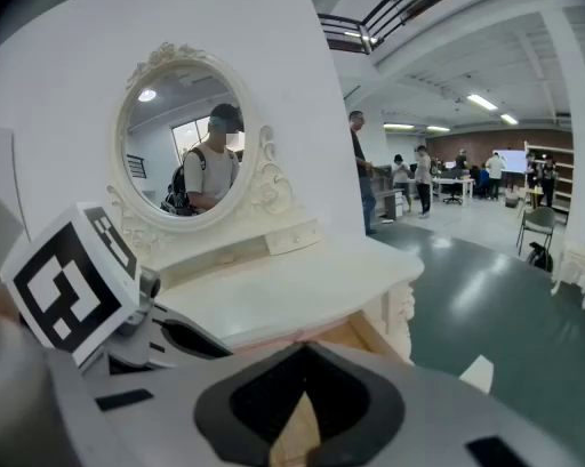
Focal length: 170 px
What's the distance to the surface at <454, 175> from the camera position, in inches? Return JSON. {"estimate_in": 126.3}
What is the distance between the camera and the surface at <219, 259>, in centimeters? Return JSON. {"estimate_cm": 59.0}
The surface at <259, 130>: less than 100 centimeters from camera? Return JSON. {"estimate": true}
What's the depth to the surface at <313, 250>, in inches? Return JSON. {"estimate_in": 20.0}
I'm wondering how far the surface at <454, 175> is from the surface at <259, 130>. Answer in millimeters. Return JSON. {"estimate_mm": 5021}
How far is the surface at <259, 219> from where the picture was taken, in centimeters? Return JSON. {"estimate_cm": 61.4}
